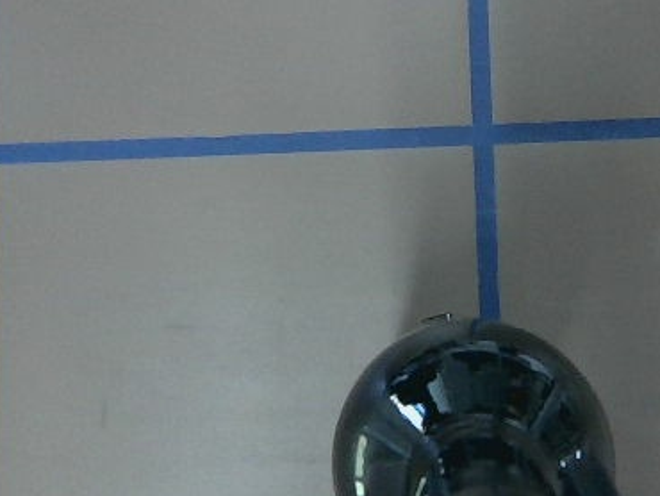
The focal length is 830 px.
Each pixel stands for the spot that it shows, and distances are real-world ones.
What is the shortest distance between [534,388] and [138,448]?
0.824 ft

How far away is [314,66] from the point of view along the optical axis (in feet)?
1.31

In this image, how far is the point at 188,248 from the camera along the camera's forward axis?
402 mm

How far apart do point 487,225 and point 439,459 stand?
0.24m

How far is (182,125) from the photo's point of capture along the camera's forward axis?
1.328 feet

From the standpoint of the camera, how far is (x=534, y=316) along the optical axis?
382 mm

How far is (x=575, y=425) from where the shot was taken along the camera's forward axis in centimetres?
20.0

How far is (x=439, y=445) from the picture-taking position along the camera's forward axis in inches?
6.64

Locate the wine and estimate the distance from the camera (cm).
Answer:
(471, 400), 19.3 cm

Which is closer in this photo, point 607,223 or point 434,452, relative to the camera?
point 434,452

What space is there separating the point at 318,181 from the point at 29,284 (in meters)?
0.14

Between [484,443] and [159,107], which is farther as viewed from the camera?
[159,107]

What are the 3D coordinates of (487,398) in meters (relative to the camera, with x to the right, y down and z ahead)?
(0.037, 0.036, 0.194)

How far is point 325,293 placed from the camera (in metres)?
0.39

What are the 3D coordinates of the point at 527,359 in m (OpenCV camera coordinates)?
(0.049, 0.028, 0.205)

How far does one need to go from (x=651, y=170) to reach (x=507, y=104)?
7.6 cm

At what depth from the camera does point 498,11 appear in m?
0.39
